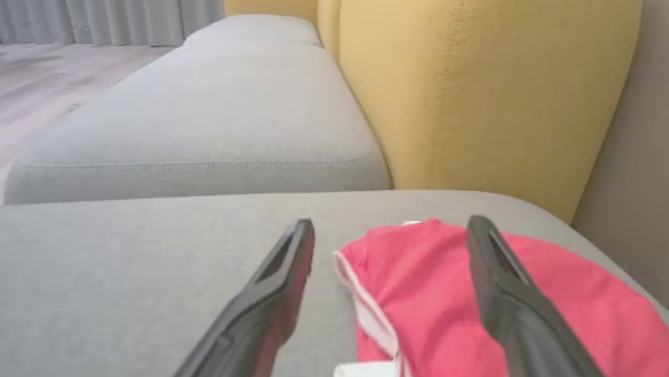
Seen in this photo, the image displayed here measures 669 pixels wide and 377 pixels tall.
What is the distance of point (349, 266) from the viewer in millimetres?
244

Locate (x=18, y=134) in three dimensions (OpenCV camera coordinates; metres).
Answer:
(-1.193, -0.203, 1.574)

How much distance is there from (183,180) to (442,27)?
0.41 meters

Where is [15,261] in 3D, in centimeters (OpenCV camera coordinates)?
(-22.7, 5.2, 29.4)

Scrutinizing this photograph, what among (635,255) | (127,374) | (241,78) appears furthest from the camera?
(241,78)

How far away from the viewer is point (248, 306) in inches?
3.10

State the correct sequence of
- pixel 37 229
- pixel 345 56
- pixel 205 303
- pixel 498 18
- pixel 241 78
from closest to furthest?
pixel 205 303
pixel 37 229
pixel 498 18
pixel 241 78
pixel 345 56

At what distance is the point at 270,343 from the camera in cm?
7.9

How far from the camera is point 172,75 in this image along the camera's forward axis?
900 mm

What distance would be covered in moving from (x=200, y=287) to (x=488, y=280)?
231 millimetres

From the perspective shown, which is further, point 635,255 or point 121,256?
point 635,255

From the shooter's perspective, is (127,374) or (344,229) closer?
(127,374)

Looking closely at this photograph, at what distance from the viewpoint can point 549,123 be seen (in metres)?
0.51

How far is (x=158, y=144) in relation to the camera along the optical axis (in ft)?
1.93

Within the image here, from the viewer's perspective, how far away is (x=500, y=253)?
0.286 ft

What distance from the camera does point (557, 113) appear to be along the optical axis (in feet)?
1.66

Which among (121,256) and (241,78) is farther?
(241,78)

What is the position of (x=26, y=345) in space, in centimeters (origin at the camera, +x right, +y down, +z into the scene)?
(-17.0, 8.7, 22.4)

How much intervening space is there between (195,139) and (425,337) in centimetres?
49.9

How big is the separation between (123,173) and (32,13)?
3701 millimetres

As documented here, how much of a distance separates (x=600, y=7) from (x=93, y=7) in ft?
12.63

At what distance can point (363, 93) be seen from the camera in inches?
36.79

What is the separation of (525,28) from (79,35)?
389.8 centimetres
